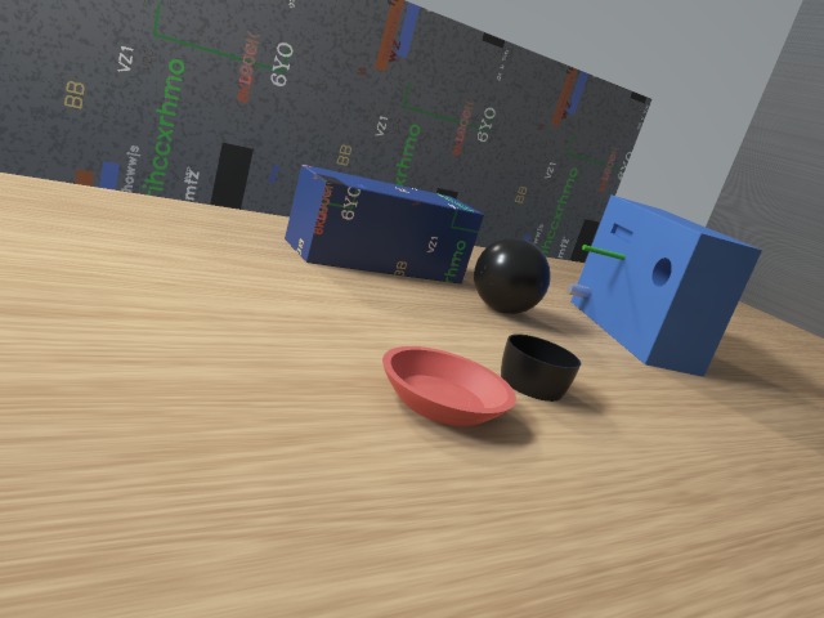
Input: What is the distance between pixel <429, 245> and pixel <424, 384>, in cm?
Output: 21.1
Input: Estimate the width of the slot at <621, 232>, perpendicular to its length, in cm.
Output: 0.9
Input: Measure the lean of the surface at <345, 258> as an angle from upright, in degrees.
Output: 0
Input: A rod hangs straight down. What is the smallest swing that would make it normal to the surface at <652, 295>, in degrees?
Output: 90
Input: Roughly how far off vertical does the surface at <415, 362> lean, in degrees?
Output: 39
